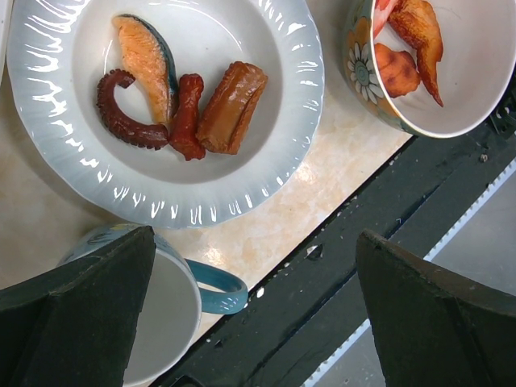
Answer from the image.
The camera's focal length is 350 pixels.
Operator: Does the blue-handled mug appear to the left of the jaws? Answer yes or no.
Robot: yes
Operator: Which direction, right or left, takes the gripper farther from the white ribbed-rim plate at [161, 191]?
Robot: right
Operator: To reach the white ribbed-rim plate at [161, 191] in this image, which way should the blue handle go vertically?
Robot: up
